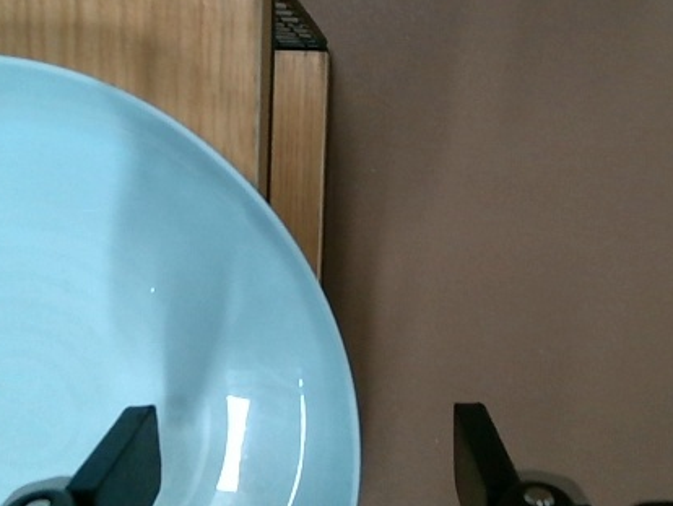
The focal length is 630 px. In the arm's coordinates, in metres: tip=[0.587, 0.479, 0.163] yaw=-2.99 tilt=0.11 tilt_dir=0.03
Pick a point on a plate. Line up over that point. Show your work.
Plate: pixel (33, 326)
Going straight down, the gripper lands at: (305, 425)
Offset right in the image ≈ -0.069 m
Offset up in the image ≈ 0.027 m
Image right, in the arm's axes = (cos(yaw), sin(yaw)) = (cos(-2.99), sin(-2.99)) = (-0.989, -0.151)
Image up, in the arm's axes = (-sin(yaw), cos(yaw)) = (0.151, -0.989)
Move = offset right * image right + offset up * image up = -0.069 * (-0.989, -0.151) + 0.027 * (0.151, -0.989) = (0.072, -0.016) m
Goal = tip + move = (0.587, 0.479) + (0.072, -0.016) = (0.659, 0.463) m
Distance to move = sqrt(0.072^2 + (-0.016)^2) = 0.074 m
Lined up to begin with (within 0.02 m)? 0.074 >= 0.02, so no
